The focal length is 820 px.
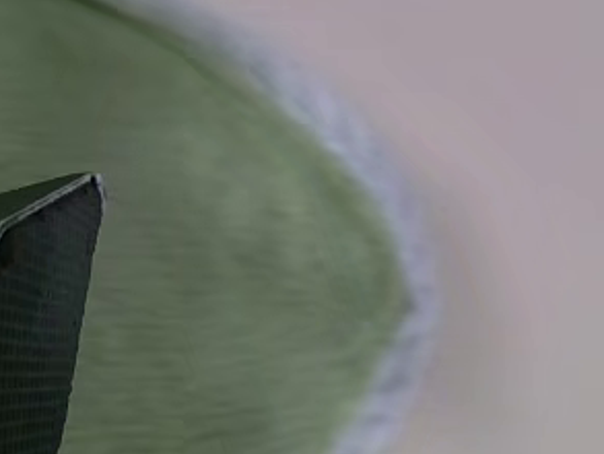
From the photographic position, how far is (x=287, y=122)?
169mm

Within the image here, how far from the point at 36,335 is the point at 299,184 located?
0.292 feet

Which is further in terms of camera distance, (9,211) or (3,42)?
(3,42)

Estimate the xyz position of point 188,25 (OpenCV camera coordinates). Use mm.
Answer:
(-23, -42, 166)

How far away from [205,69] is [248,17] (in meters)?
0.021

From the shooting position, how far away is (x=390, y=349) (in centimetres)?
15.8

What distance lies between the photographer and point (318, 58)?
0.183m

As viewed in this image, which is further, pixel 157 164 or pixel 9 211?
pixel 157 164

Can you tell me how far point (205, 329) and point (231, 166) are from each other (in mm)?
34

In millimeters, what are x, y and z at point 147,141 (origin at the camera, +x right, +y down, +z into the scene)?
(-28, -16, 148)

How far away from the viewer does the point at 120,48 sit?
15.3 centimetres

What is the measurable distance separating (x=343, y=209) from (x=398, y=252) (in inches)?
0.59

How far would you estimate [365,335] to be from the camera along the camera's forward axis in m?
0.156

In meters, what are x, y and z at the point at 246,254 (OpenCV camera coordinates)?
(-0.010, 0.005, 0.149)

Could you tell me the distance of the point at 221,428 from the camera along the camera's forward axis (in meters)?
0.132

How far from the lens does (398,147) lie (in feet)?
0.602

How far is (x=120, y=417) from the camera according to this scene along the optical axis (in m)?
0.125

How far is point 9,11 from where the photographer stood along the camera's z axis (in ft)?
0.469

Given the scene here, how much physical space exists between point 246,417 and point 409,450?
33 mm

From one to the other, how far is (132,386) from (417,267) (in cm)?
6.8
